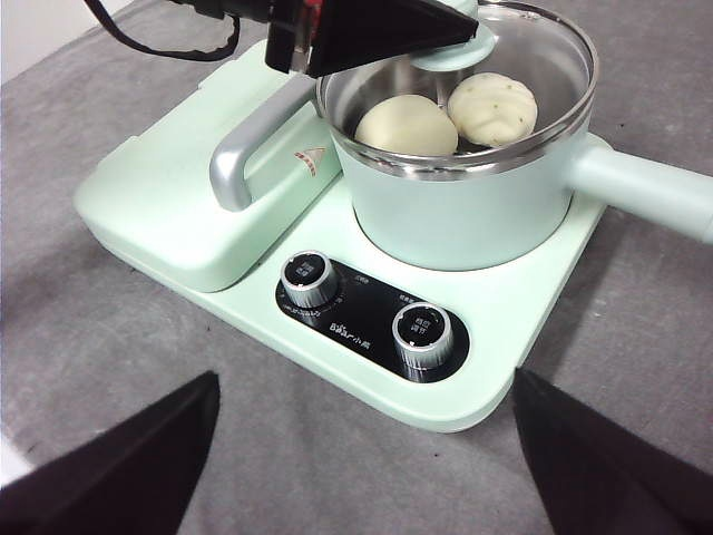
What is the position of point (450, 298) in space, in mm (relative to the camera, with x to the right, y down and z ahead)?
(52, 20, 309)

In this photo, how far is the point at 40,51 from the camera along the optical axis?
2.504ft

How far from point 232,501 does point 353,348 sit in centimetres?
12.2

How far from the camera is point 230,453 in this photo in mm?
329

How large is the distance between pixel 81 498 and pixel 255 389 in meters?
0.288

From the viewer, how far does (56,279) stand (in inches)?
18.04

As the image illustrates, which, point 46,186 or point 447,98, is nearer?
point 447,98

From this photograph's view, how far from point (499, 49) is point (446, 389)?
22.2cm

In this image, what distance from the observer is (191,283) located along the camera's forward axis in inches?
13.26

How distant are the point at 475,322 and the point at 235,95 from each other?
0.943 ft

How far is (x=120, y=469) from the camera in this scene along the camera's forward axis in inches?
3.21

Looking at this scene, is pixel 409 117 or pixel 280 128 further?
pixel 280 128

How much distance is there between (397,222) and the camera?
301 millimetres

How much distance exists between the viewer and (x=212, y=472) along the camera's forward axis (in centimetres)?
32.3

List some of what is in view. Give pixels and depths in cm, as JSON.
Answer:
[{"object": "small steamer", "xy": [468, 212], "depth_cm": 27.6}]

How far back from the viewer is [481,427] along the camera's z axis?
31.0cm

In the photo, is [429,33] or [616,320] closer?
[429,33]

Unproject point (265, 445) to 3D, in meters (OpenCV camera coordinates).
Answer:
(-0.065, 0.117, 0.328)
